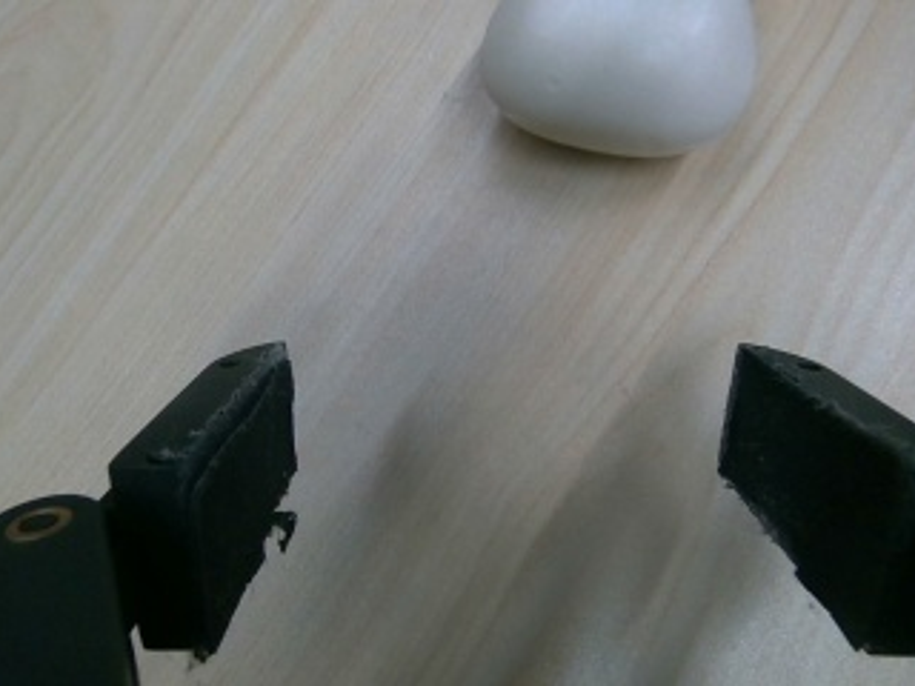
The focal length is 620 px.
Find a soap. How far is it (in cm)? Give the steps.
Location: (619, 72)
Opposite edges: (484, 78), (753, 78)
Span in the image = 753 - 484 = 269 px
Real span ≈ 4.9 cm
Distance = focal length · real span / span in the image = 620 · 4.9 / 269 = 11.3 cm
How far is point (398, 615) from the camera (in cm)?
12.1
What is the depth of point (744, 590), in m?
0.114
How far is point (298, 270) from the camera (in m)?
0.138
